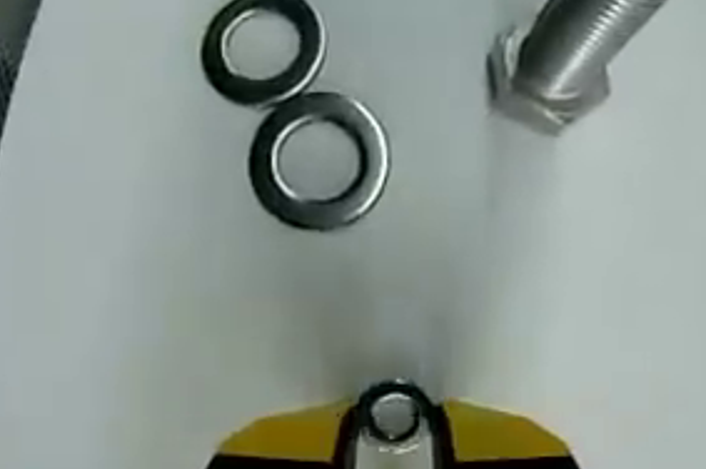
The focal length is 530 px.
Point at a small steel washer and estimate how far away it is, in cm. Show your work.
Position in the image: (308, 108)
Opposite edges: (250, 160), (387, 160)
Span in pixels = 387 - 250 = 137 px
Real span ≈ 3.6 cm
Depth = focal length · real span / span in pixels = 530 · 3.6 / 137 = 13.9 cm
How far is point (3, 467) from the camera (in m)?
0.12
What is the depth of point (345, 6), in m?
0.15
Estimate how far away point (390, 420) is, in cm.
12.5
